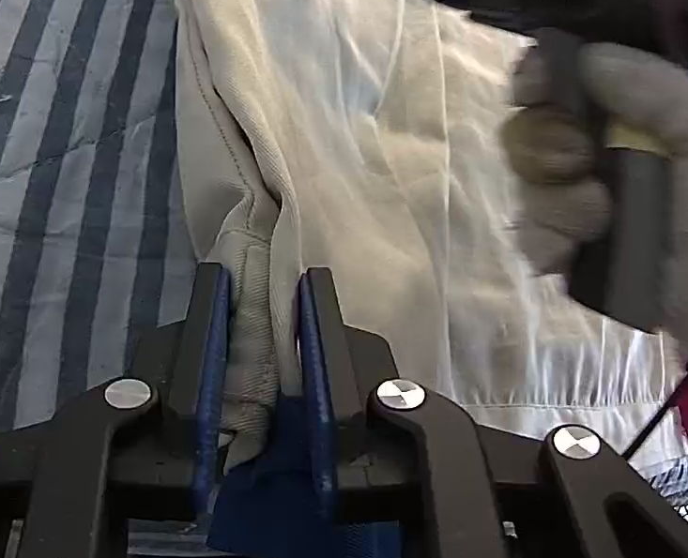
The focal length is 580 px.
Which is further into the scene, pixel (165, 69) or pixel (168, 475)? -> Pixel (165, 69)
Say the depth of pixel (85, 50). No need to be exact. -> Around 26 centimeters
What is the true 3D distance from pixel (566, 322) to pixel (85, 50)? No need to be exact. -> Around 31 centimeters
Could you work out the distance between pixel (165, 69) and pixel (22, 306)? No need to be exact. -> Around 15 centimeters
Camera distance of pixel (140, 469)? No need to be exact. -> Around 7 centimeters
